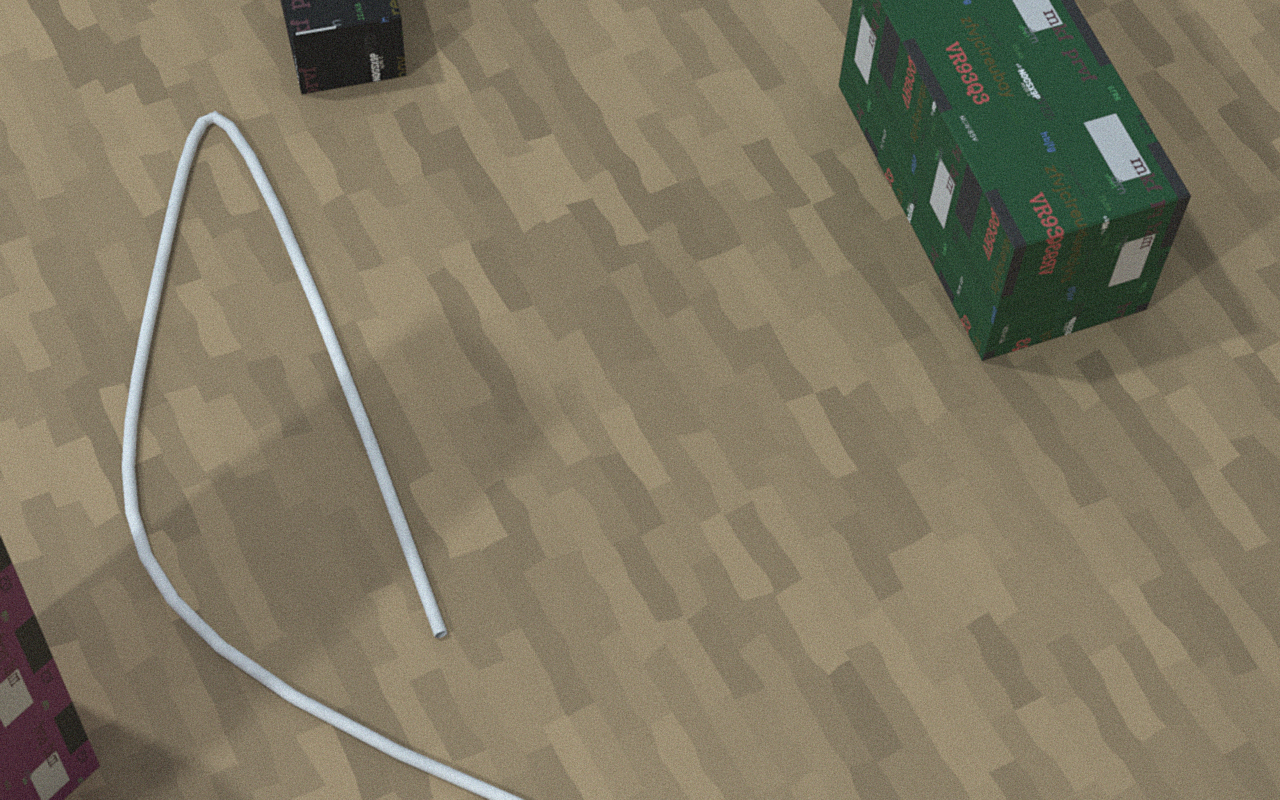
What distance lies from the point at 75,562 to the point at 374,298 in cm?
14.9

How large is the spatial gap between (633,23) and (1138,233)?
235 millimetres

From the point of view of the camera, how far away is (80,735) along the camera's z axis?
765 millimetres

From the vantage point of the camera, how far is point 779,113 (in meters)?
0.941

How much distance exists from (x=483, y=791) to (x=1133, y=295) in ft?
1.001

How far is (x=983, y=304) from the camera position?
864 millimetres

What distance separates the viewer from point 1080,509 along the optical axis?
2.799 feet

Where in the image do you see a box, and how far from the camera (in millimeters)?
(1014,161), 839 millimeters

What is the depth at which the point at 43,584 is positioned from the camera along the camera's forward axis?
825mm

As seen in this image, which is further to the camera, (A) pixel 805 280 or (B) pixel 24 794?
(A) pixel 805 280

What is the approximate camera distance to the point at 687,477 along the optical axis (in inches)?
33.66

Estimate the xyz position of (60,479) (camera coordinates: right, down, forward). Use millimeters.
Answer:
(-207, 28, 847)

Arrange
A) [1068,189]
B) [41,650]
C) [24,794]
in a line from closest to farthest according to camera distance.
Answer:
[41,650] < [24,794] < [1068,189]

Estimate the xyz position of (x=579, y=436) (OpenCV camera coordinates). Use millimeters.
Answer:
(-22, 13, 862)

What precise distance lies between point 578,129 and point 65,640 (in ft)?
0.926

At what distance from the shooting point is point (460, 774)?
31.07 inches

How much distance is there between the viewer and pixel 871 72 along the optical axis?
0.906 metres

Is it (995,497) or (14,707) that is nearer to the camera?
(14,707)
